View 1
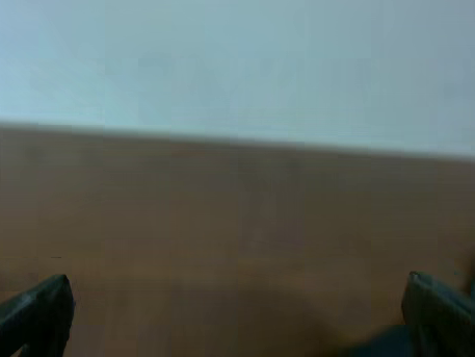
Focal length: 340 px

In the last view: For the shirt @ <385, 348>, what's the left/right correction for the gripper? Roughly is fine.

Best guess: 12 centimeters right.

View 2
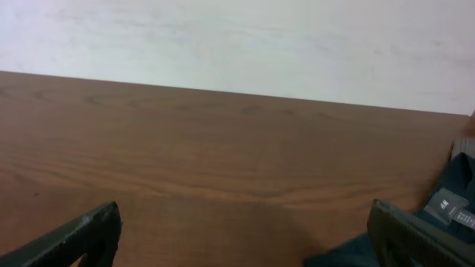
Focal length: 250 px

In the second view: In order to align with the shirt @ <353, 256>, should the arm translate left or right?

From what I can see, right.

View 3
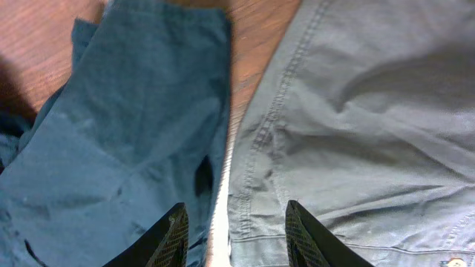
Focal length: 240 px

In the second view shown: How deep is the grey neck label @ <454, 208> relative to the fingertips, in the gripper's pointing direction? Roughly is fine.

16 centimeters.

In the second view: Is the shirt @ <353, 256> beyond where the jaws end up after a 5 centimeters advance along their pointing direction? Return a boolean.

True

